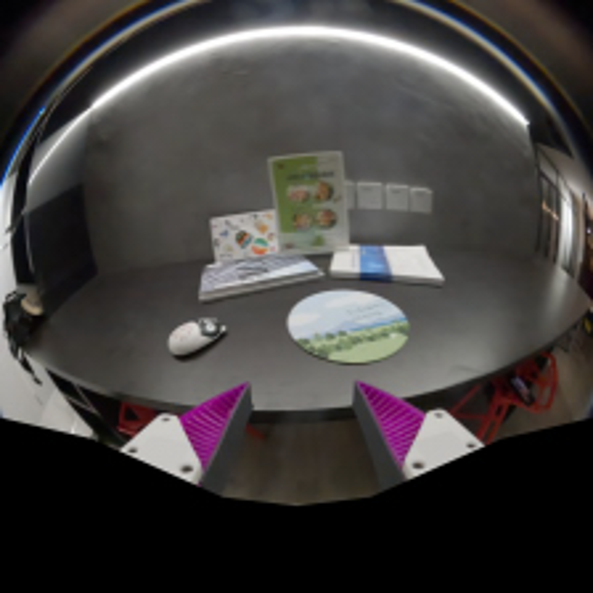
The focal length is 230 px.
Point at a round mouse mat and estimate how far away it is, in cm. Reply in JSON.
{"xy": [348, 326], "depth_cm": 38.7}
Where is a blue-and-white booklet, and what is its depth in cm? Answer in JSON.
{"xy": [390, 263], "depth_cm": 59.4}
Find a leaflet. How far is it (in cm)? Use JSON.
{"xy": [308, 199], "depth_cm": 64.1}
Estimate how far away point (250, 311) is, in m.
0.463
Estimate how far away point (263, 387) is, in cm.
28.4
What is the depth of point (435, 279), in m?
0.508
